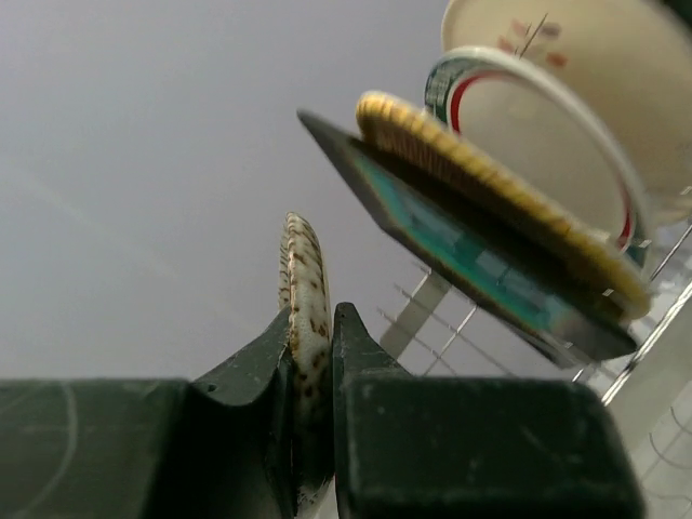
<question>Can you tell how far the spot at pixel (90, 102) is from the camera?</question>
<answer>About 492 mm.</answer>
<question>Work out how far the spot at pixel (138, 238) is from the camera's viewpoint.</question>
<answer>About 521 mm.</answer>
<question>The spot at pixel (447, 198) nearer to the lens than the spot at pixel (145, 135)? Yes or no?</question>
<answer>Yes.</answer>
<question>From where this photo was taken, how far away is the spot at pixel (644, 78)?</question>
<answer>About 206 mm.</answer>
